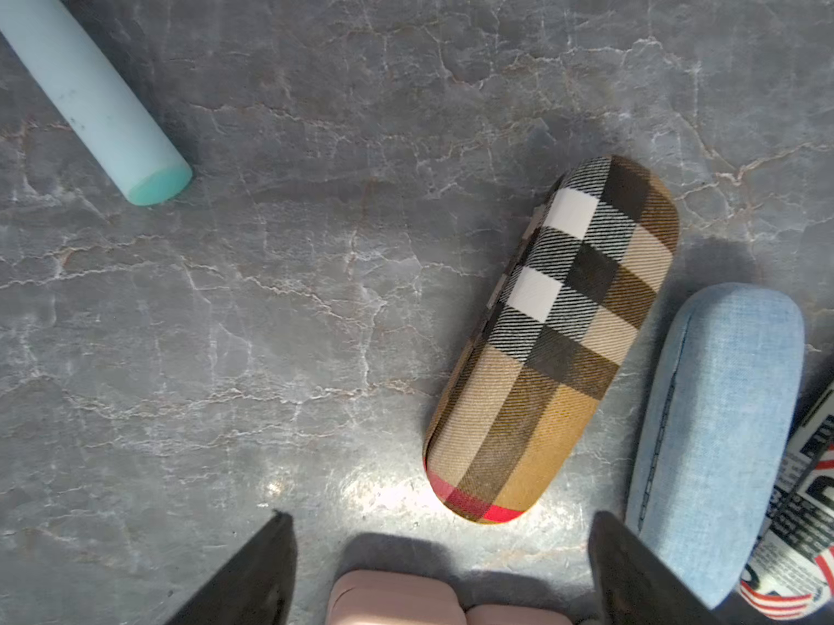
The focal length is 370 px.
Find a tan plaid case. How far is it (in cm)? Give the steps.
Location: (552, 341)
Edges: (460, 516), (641, 165)
Span in pixels = sqrt((641 - 460)^2 + (516 - 165)^2) = 395 px
Real span ≈ 15.7 cm
Depth = focal length * real span / span in pixels = 370 * 15.7 / 395 = 14.7 cm
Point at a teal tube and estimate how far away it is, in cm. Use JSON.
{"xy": [90, 102], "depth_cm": 13.0}
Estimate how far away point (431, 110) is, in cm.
16.5
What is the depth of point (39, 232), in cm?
15.7
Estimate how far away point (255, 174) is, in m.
0.162
